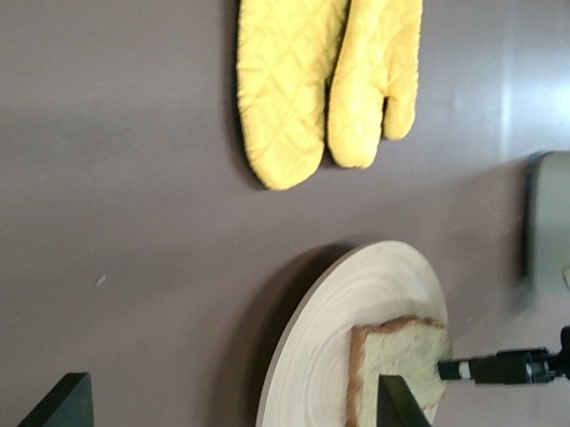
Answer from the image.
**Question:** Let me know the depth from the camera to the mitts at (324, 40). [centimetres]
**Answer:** about 42.7 cm

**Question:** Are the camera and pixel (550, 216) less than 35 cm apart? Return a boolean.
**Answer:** false

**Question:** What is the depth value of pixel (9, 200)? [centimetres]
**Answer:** about 27.1 cm

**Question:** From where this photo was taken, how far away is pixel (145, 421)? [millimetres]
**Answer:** about 347 mm

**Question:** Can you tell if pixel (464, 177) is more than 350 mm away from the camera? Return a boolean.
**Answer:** true

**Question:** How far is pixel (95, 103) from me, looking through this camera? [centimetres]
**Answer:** about 30.4 cm

